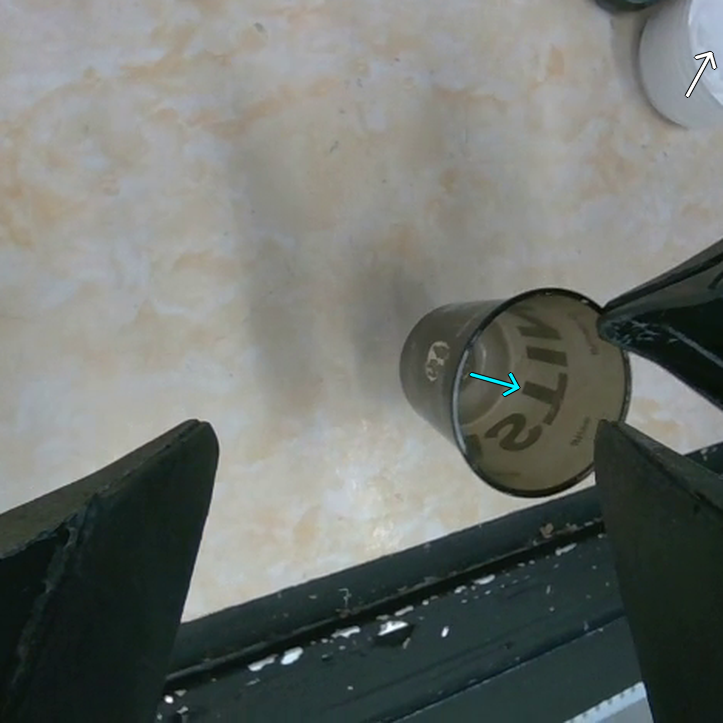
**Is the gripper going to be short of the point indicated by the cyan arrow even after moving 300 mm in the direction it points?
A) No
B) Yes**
A) No

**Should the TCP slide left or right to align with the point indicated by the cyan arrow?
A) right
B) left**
A) right

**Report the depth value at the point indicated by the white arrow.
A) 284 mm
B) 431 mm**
B) 431 mm

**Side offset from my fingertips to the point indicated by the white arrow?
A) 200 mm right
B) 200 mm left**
A) 200 mm right

